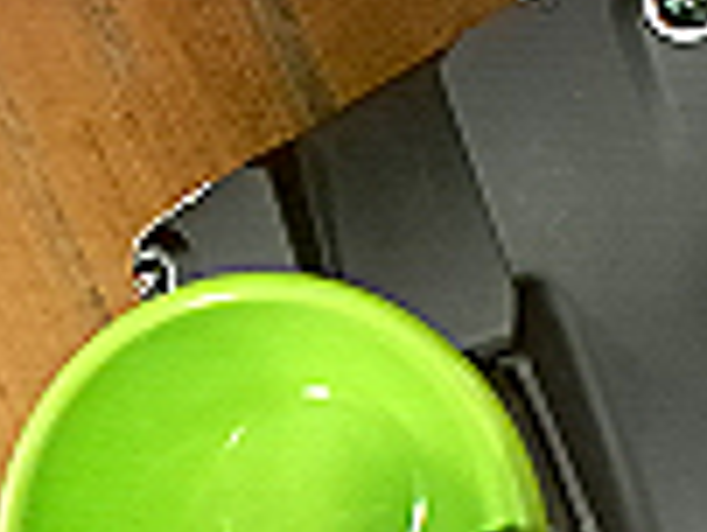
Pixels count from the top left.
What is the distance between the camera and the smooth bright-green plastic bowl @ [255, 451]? 16.8 centimetres
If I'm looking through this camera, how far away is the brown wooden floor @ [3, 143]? 125.7 centimetres
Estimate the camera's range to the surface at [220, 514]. 16.5 centimetres
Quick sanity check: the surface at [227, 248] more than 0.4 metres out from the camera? yes
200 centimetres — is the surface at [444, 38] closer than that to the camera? yes
